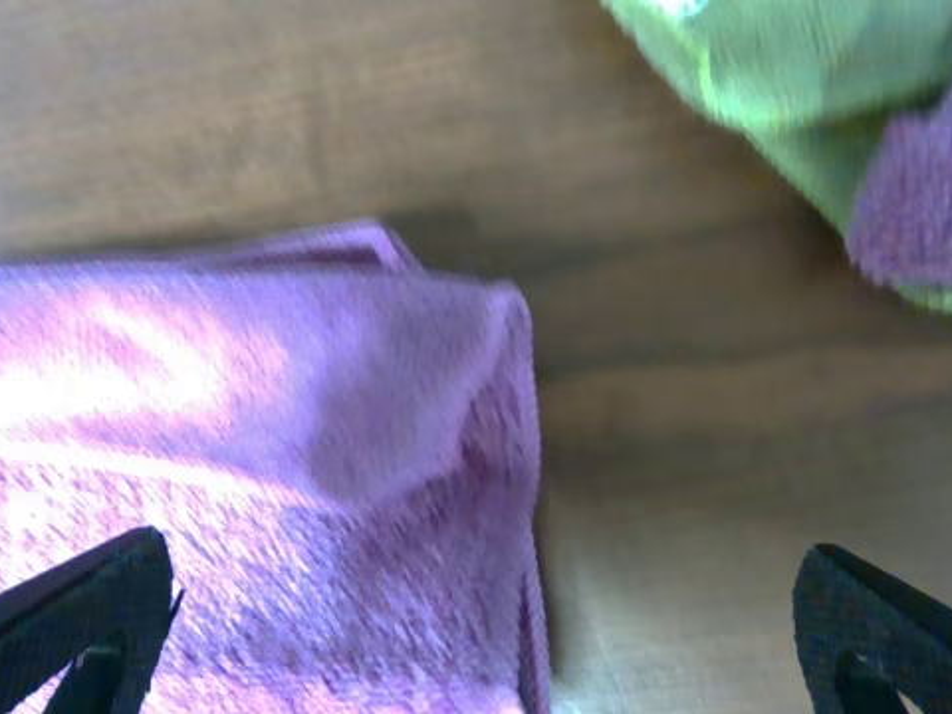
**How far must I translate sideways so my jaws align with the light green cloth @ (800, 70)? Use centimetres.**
I'd say 6.9 cm right.

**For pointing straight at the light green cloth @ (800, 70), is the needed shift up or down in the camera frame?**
Looks like up.

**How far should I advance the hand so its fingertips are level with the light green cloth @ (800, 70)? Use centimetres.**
Around 8.0 cm forward.

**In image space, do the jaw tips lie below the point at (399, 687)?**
No.

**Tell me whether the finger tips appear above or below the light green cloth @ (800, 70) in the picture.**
The finger tips appear below the light green cloth @ (800, 70) in the picture.

